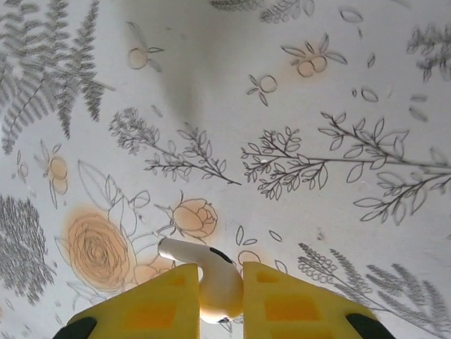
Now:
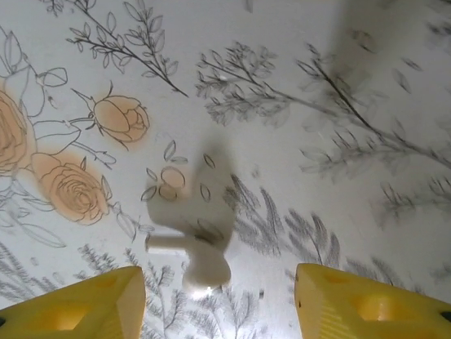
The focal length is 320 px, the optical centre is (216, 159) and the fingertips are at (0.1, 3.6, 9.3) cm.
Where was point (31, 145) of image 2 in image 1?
[132, 260]
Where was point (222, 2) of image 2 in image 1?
[244, 106]
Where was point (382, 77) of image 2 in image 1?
[394, 116]
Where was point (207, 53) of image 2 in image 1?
[245, 146]
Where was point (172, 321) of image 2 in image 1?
out of view
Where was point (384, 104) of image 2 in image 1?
[407, 137]
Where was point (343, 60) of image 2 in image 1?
[353, 114]
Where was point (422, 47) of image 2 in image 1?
[416, 82]
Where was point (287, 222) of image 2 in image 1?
[370, 279]
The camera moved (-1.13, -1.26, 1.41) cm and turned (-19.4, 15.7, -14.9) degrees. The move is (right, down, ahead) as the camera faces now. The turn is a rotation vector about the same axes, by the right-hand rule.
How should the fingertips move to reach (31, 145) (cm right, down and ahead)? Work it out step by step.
Match in image 1: (132, 260)
Lens distortion: small
Corrected for the turn = (132, 260) rotated by (19.4, -15.7, 14.9) degrees = (22, 115)
Shift in y = 115 - 145 = -30 px
Pixels from centre = 115 - 159 = -44 px
Depth = (focal length · move down - pixels from centre · move ahead) / shift = (320 · (-1.26) - (-44) · 1.41) / (-30) = (-403.2 - (-62.04)) / (-30) = -341.16 / (-30) = 11.4 cm
Right of the camera = (x - centre x) · depth / focal length = (31 - 216) · 11.4 / 320 = -6.6 cm
Down from the camera = (y - centre y) · depth / focal length = (145 - 159) · 11.4 / 320 = -0.5 cm
From the fingertips = (right, down, depth) - fingertips = (-6.6, -0.5, 11.4) - (0.1, 3.6, 9.3) = (-6.7, -4.1, 2.1) cm
Between the fingers? no
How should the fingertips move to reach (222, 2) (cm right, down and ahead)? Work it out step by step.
Match in image 1: (244, 106)
Lens distortion: small
Corrected for the turn = (244, 106) rotated by (19.4, -15.7, 14.9) degrees = (184, -19)
Shift in x = 184 - 222 = -38 px
Pixels from centre = 184 - 216 = -32 px
Depth = (focal length · move right - pixels from centre · move ahead) / shift = (320 · (-1.13) - (-32) · 1.41) / (-38) = (-361.6 - (-45.12)) / (-38) = -316.48 / (-38) = 8.3 cm
Right of the camera = (x - centre x) · depth / focal length = (222 - 216) · 8.3 / 320 = 0.2 cm
Down from the camera = (y - centre y) · depth / focal length = (2 - 159) · 8.3 / 320 = -4.1 cm
From the fingertips = (right, down, depth) - fingertips = (0.2, -4.1, 8.3) - (0.1, 3.6, 9.3) = (0.1, -7.7, -1.0) cm
Between the fingers? no
